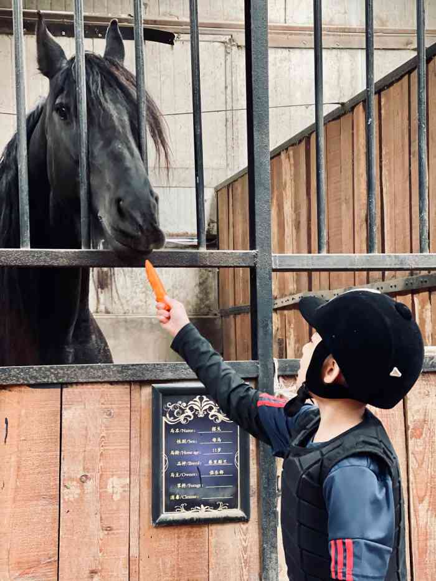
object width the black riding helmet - 0.22 meters
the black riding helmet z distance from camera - 2.05 meters
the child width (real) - 0.36 meters
